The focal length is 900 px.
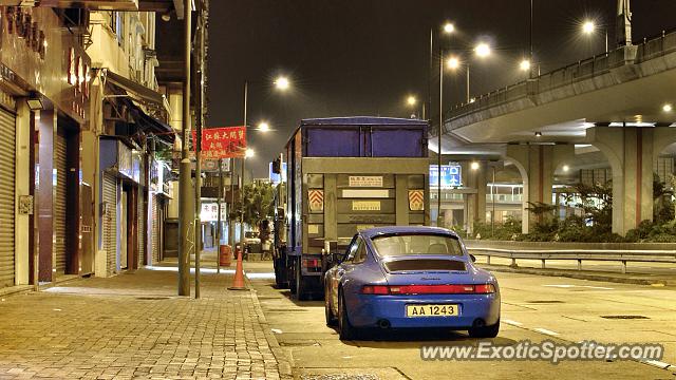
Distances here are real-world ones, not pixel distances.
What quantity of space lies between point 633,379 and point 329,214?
10.1 metres

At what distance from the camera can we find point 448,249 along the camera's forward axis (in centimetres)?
1206

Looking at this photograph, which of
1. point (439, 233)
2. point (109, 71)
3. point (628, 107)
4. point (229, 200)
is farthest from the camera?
point (628, 107)

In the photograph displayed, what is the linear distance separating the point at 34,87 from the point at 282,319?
6151 millimetres

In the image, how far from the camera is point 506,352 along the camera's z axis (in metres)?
10.2

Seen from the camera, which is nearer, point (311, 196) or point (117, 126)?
point (311, 196)

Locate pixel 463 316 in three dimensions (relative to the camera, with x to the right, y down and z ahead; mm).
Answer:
(1493, 1506, 10734)

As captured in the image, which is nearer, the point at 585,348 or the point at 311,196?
the point at 585,348

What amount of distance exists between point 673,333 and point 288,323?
18.6 ft

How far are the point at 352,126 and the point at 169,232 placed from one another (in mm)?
31439

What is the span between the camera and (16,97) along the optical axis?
16.9m

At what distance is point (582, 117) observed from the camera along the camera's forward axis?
55.9 meters

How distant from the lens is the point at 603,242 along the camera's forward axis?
2203 inches

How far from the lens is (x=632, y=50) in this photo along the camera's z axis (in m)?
42.1

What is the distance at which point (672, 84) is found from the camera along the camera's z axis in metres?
43.2

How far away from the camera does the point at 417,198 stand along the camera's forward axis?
1809 centimetres

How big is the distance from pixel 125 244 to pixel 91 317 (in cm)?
1829

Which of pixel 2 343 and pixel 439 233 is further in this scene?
pixel 439 233

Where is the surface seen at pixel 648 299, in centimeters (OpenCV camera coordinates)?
(637, 225, 1848)

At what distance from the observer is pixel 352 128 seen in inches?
731

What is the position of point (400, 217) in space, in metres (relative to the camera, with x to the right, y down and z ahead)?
(1.26, 0.56, 18.00)

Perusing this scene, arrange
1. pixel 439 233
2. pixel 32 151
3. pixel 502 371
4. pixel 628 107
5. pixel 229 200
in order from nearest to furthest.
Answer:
pixel 502 371, pixel 439 233, pixel 32 151, pixel 229 200, pixel 628 107

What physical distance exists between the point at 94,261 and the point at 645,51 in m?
28.3
